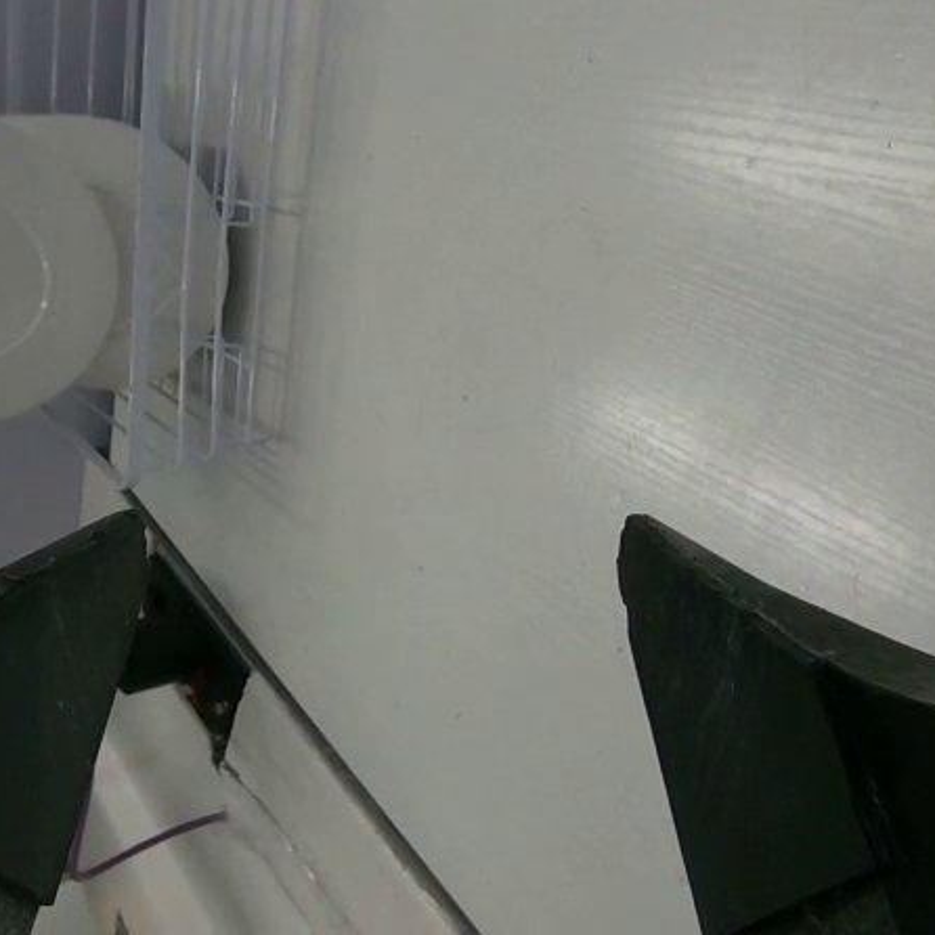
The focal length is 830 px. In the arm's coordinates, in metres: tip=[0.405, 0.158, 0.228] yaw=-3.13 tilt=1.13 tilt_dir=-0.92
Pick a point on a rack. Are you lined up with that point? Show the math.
Rack: at (227, 204)
Spot straight below the gripper: (881, 457)
Error right in the image ≈ -0.394 m
Error up in the image ≈ 0.143 m
Image right, in the arm's axes = (cos(yaw), sin(yaw)) = (cos(-3.13), sin(-3.13)) = (-1.000, -0.012)
Image up, in the arm's axes = (-sin(yaw), cos(yaw)) = (0.012, -1.000)
Move = error right × image right + error up × image up = -0.394 × (-1.000, -0.012) + 0.143 × (0.012, -1.000) = (0.396, -0.138) m
Goal = tip + move = (0.405, 0.158) + (0.396, -0.138) = (0.801, 0.020) m
Length of the move = √(0.396² + (-0.138)²) = 0.419 m
Lined up (within 0.02 m)? 0.419 ≥ 0.02, so no
